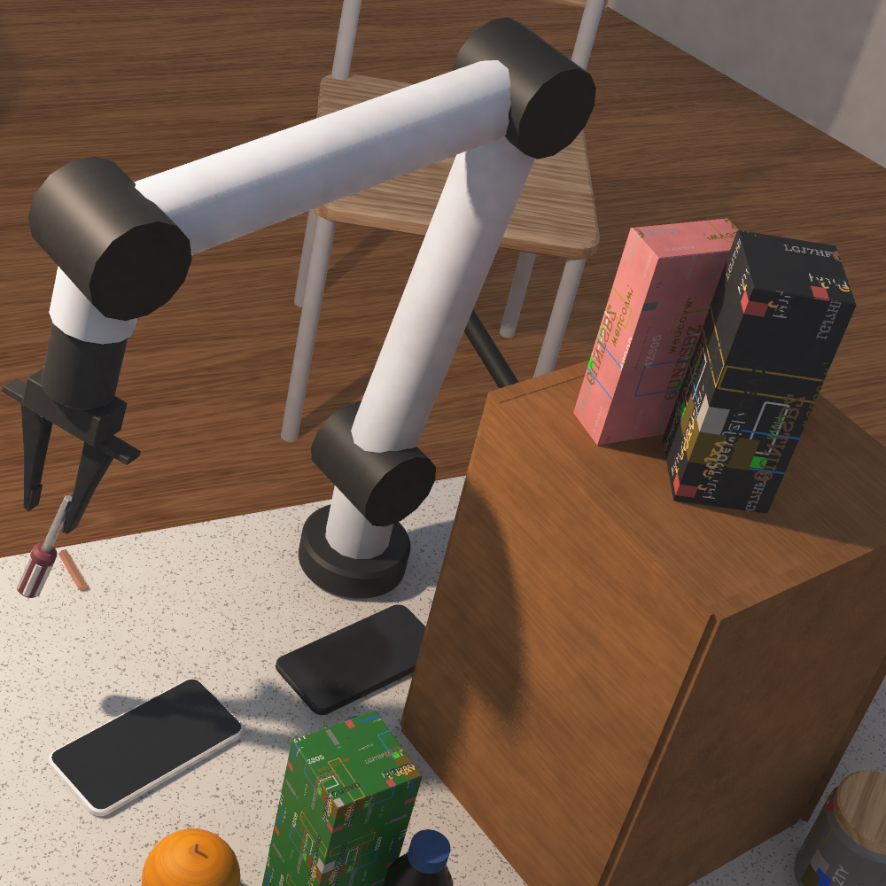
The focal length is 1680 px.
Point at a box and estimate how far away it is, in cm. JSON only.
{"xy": [756, 370], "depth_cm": 114.2}
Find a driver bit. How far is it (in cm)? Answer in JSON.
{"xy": [73, 570], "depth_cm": 157.4}
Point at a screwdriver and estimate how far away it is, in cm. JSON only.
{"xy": [42, 557], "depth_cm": 135.7}
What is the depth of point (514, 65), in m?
1.34
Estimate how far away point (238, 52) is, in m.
3.71
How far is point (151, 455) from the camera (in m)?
2.65
